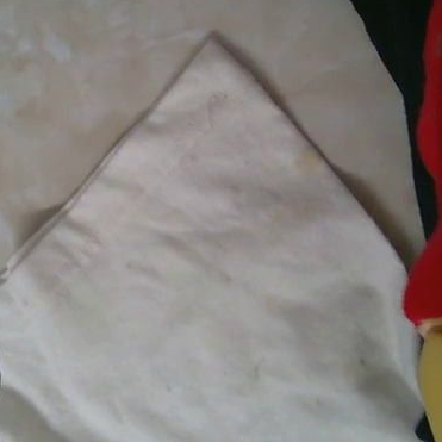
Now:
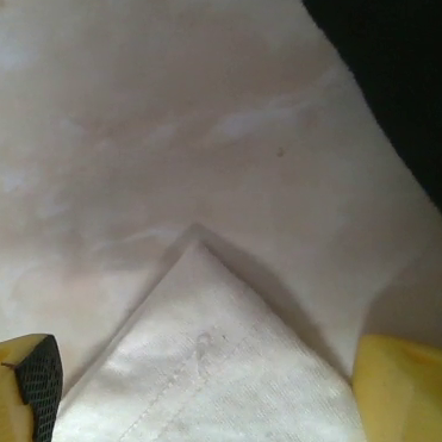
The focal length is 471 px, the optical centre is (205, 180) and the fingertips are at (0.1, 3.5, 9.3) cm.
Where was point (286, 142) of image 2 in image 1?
out of view
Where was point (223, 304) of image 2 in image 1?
[227, 76]
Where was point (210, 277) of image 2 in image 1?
[220, 60]
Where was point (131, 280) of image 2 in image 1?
[169, 65]
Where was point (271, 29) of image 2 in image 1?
out of view
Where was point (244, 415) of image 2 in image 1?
[233, 149]
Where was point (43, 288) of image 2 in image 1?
[108, 73]
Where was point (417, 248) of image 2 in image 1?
[347, 46]
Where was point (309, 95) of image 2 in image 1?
out of view
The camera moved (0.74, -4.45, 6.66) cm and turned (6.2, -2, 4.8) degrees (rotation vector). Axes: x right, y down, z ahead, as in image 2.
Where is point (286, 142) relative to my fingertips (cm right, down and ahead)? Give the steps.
Match in image 1: out of view, so can't triangulate
Depth ≈ 9.3 cm
Right of the camera = (x - centre x) × depth / focal length = (286 - 205) × 9.3 / 471 = 1.6 cm
Down from the camera = (y - centre y) × depth / focal length = (142 - 180) × 9.3 / 471 = -0.8 cm
Offset = (right, down, depth) - fingertips = (1.6, -0.8, 9.3) - (0.1, 3.5, 9.3) = (1.5, -4.3, 0.0) cm
Between the fingers? no
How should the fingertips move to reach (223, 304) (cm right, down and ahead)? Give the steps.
Match in image 1: (227, 76)
Lens distortion: small
Without the rotation = (227, 76) rotated by (-6.2, 2, -4.8) degrees = (236, 126)
Disparity in y = 126 - 304 = -178 px
Pixels from centre = 126 - 180 = -54 px
Depth = (focal length × move down - pixels from centre × move ahead) / disparity = (471 × (-4.45) - (-54) × 6.66) / (-178) = (-2095.95 - (-359.64)) / (-178) = -1736.31 / (-178) = 9.8 cm
Right of the camera = (x - centre x) × depth / focal length = (223 - 205) × 9.8 / 471 = 0.4 cm
Down from the camera = (y - centre y) × depth / focal length = (304 - 180) × 9.8 / 471 = 2.6 cm
Offset = (right, down, depth) - fingertips = (0.4, 2.6, 9.8) - (0.1, 3.5, 9.3) = (0.3, -0.9, 0.5) cm
Between the fingers? maybe
